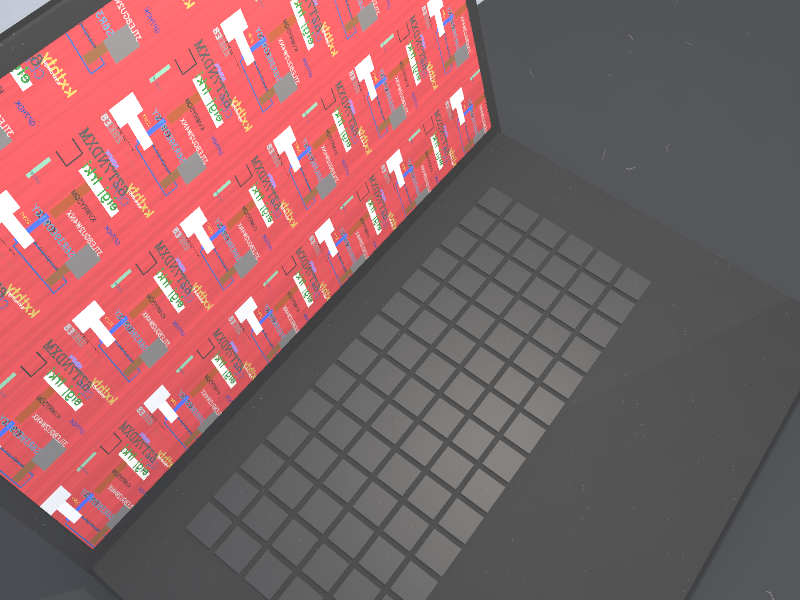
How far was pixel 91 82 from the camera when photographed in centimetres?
29.1

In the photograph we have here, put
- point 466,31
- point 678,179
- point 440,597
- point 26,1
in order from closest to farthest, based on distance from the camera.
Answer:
point 440,597 → point 466,31 → point 678,179 → point 26,1

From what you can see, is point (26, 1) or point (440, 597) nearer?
point (440, 597)

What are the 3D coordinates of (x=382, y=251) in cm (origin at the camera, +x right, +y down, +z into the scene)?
(-1.0, -2.8, 46.2)

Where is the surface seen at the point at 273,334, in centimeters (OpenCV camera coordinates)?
(-6.6, 1.8, 41.4)

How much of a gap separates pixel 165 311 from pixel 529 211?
0.755 feet

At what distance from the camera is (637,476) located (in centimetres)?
40.1

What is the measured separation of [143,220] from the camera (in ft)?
1.078

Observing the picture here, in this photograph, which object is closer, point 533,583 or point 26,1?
point 533,583

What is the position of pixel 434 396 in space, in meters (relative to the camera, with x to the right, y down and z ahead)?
(0.018, 0.051, 0.420)

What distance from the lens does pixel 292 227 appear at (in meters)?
0.397

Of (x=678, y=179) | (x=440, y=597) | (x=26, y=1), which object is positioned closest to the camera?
(x=440, y=597)

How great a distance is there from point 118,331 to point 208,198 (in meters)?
0.069

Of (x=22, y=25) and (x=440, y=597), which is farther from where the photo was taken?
(x=440, y=597)

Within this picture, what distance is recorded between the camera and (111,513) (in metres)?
0.370

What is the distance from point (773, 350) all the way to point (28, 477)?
378 mm

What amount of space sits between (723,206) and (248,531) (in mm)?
347

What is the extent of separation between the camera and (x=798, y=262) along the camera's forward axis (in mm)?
482

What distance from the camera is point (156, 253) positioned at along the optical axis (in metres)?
0.339

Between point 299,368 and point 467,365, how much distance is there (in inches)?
3.56

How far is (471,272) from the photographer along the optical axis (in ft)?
1.504

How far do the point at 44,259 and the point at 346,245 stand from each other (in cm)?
17.0

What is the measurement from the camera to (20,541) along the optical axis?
1.280ft
